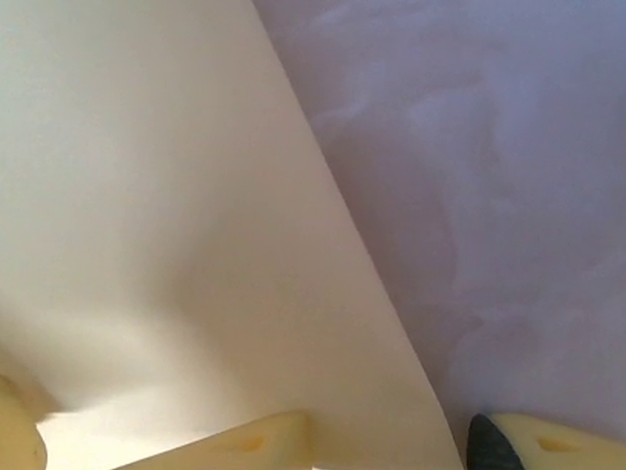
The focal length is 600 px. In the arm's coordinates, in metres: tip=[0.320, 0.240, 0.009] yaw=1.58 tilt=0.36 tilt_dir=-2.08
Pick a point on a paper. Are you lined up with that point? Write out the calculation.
Paper: pixel (92, 115)
Spot straight below the gripper: (405, 433)
Offset right in the picture ≈ -0.050 m
Offset up in the picture ≈ 0.048 m
Picture right, in the arm's axes = (cos(yaw), sin(yaw)) = (cos(1.58), sin(1.58)) = (-0.009, 1.000)
Picture up, in the arm's axes = (-sin(yaw), cos(yaw)) = (-1.000, -0.009)
Move = offset right × picture right + offset up × picture up = -0.050 × (-0.009, 1.000) + 0.048 × (-1.000, -0.009) = (-0.048, -0.050) m
New position = tip + move = (0.320, 0.240) + (-0.048, -0.050) = (0.272, 0.190) m
Length of the move = √((-0.048)² + (-0.050)²) = 0.069 m
Lined up (within 0.02 m)? 0.069 ≥ 0.02, so no
